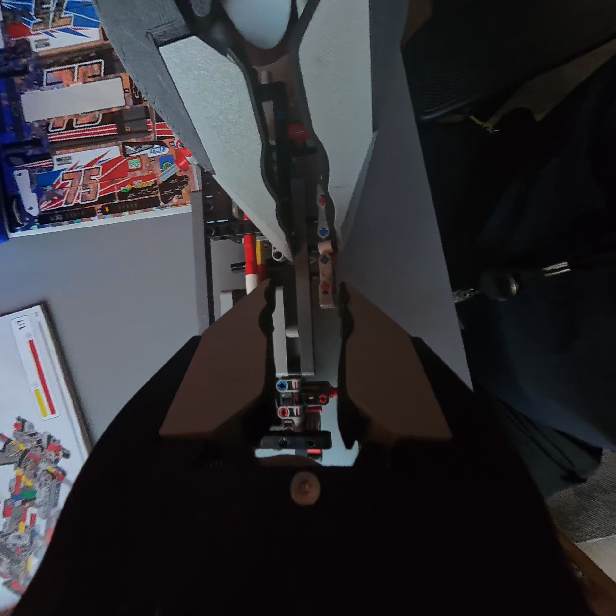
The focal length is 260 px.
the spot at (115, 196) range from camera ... 20.8 centimeters
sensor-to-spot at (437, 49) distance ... 22.3 centimeters
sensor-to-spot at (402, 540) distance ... 4.3 centimeters
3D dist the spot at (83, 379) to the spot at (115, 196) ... 15.3 centimeters
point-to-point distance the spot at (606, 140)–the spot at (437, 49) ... 15.1 centimeters
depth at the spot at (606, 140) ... 16.8 centimeters
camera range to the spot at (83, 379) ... 21.6 centimeters
